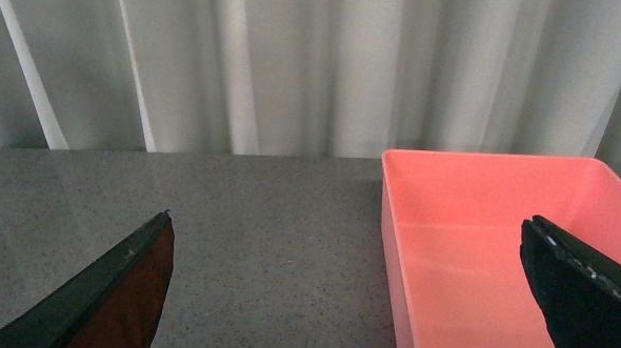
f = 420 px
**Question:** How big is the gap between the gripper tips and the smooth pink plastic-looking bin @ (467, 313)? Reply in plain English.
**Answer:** 37.8 centimetres from the fingertips.

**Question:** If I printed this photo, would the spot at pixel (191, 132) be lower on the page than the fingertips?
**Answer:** No.

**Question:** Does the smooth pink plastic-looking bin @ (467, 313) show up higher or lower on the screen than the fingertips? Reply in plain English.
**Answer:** In the picture, the smooth pink plastic-looking bin @ (467, 313) appears lower than the fingertips.

